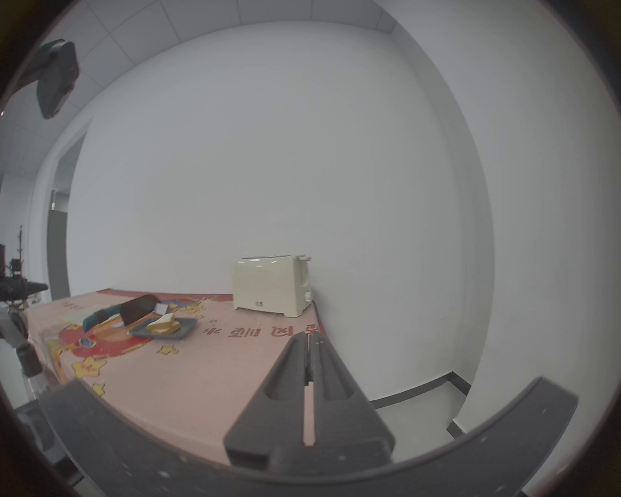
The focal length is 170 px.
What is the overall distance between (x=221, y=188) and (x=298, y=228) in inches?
15.12

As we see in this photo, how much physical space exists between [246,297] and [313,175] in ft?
1.767

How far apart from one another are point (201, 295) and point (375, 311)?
76.4 cm

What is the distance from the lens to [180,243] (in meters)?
0.639

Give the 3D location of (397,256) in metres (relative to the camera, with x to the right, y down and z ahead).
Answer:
(0.393, 0.038, 0.687)

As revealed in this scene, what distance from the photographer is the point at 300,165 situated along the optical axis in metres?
0.670

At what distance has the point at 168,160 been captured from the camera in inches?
24.87

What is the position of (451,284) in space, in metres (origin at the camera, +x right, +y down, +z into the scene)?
(0.740, 0.189, 0.695)

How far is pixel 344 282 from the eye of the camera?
68.0 centimetres

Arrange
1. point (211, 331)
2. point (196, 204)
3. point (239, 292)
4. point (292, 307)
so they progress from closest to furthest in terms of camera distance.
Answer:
point (211, 331), point (292, 307), point (239, 292), point (196, 204)

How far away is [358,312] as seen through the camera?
0.683 m

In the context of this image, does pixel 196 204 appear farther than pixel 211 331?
Yes

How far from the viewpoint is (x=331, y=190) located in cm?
67.5

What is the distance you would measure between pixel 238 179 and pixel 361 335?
87.8cm

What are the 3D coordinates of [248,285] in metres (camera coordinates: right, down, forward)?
(-0.177, 0.109, 0.458)

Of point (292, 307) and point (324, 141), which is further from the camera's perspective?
point (324, 141)

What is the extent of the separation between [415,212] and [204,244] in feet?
3.138

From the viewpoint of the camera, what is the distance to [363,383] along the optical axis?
68.7 cm

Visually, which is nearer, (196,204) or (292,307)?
(292,307)

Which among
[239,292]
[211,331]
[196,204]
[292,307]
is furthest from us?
[196,204]

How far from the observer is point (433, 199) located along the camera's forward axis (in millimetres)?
691

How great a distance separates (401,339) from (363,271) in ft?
1.366

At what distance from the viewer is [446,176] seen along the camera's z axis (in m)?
0.694
